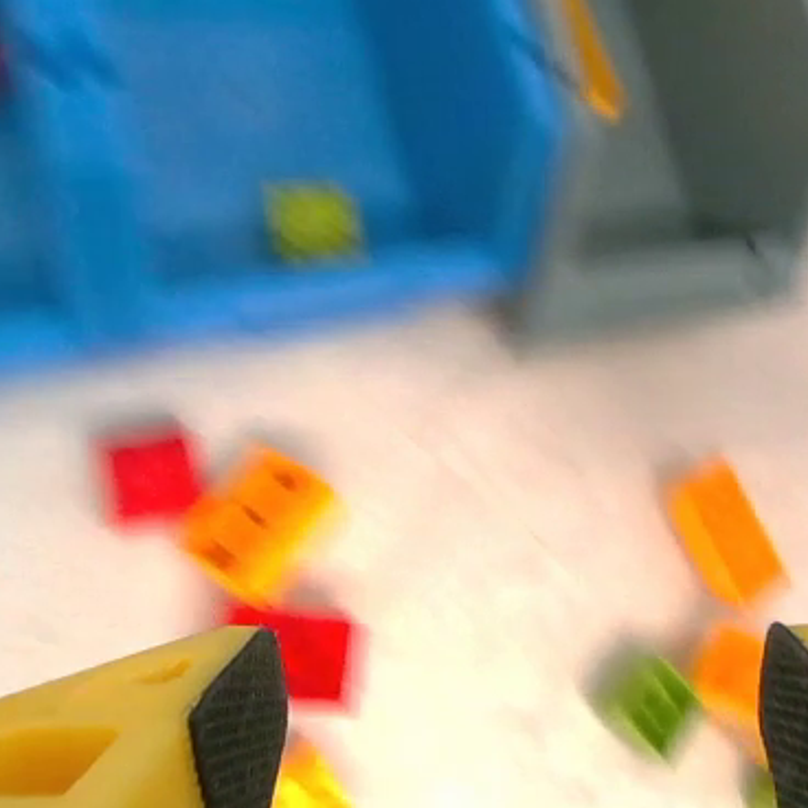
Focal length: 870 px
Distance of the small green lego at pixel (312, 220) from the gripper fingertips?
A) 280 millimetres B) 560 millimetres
A
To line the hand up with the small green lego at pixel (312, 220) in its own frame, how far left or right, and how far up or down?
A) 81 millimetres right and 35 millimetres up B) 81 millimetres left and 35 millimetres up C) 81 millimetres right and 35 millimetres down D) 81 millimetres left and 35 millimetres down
D
